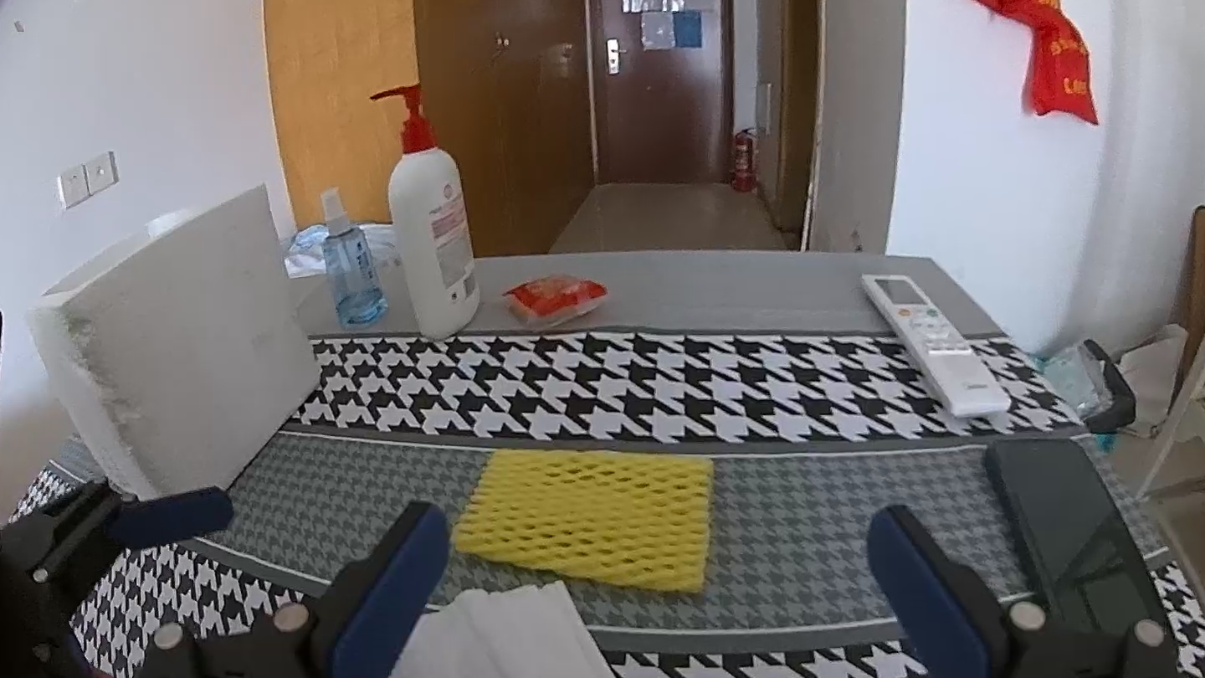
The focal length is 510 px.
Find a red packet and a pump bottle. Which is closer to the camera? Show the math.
Red packet: at (556, 298), depth ≈ 38.3 cm
Pump bottle: at (431, 243), depth ≈ 34.6 cm
Comparison: 34.6 < 38.3
Answer: pump bottle
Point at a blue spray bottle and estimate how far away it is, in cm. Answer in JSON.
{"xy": [351, 269], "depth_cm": 39.3}
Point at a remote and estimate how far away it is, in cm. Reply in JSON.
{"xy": [937, 344], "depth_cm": 32.1}
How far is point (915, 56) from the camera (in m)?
0.962
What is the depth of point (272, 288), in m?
0.276
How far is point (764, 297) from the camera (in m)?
0.427
